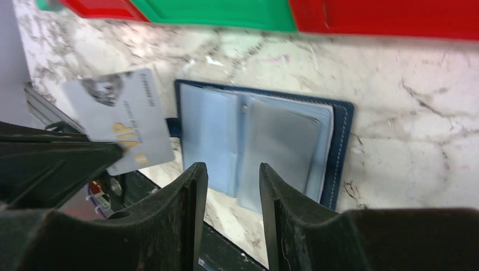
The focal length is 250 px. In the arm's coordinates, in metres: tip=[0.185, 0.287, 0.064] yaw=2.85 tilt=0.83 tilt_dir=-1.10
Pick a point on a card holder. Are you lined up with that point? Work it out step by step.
Card holder: at (201, 107)
Going straight down, the gripper lands at: (270, 147)
Error right in the picture ~ -0.064 m
Error up in the picture ~ 0.024 m
Picture right, in the arm's axes = (cos(yaw), sin(yaw)) = (cos(2.85), sin(2.85)) = (-0.958, 0.287)
Picture up, in the arm's axes = (-sin(yaw), cos(yaw)) = (-0.287, -0.958)
Move = error right * picture right + error up * picture up = -0.064 * (-0.958, 0.287) + 0.024 * (-0.287, -0.958) = (0.054, -0.041) m
Goal = tip + move = (0.185, 0.287) + (0.054, -0.041) = (0.239, 0.246) m
Length of the move = sqrt(0.054**2 + (-0.041)**2) = 0.068 m
Lined up (within 0.02 m)? 0.068 >= 0.02, so no
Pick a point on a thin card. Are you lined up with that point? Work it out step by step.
Thin card: at (115, 101)
Going straight down, the gripper lands at: (270, 147)
Error right in the picture ~ -0.076 m
Error up in the picture ~ 0.037 m
Picture right, in the arm's axes = (cos(yaw), sin(yaw)) = (cos(2.85), sin(2.85)) = (-0.958, 0.287)
Picture up, in the arm's axes = (-sin(yaw), cos(yaw)) = (-0.287, -0.958)
Move = error right * picture right + error up * picture up = -0.076 * (-0.958, 0.287) + 0.037 * (-0.287, -0.958) = (0.062, -0.057) m
Goal = tip + move = (0.185, 0.287) + (0.062, -0.057) = (0.247, 0.230) m
Length of the move = sqrt(0.062**2 + (-0.057)**2) = 0.084 m
Lined up (within 0.02 m)? 0.084 >= 0.02, so no
